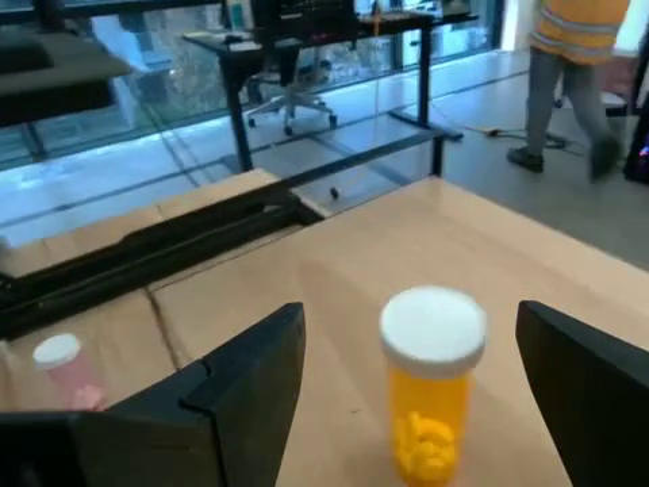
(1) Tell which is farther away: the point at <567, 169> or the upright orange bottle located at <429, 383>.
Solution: point at <567, 169>
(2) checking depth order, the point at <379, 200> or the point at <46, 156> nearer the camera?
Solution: point at <379, 200>
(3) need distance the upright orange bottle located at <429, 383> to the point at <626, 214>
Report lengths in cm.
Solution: 232
